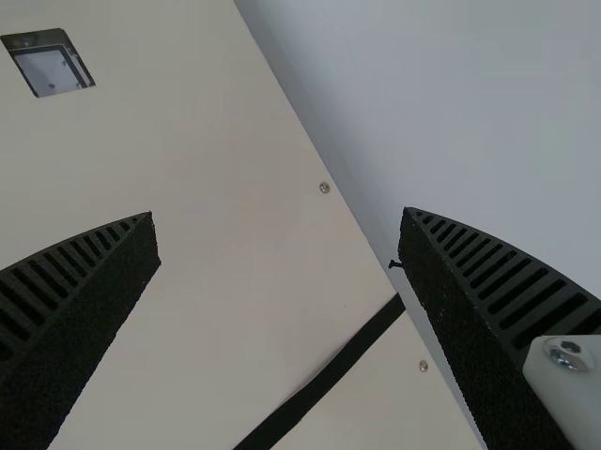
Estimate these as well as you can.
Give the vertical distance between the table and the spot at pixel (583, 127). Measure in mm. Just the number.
235

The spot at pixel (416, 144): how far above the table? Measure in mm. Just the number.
94

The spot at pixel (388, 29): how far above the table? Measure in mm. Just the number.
131

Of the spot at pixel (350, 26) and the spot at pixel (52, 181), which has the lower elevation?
spot at pixel (52, 181)

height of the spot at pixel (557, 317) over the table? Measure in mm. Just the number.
316

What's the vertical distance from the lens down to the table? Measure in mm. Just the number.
355

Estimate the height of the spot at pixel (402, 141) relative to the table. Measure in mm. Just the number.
80

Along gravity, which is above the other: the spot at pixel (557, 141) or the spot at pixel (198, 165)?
spot at pixel (557, 141)

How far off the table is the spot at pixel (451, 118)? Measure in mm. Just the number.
143

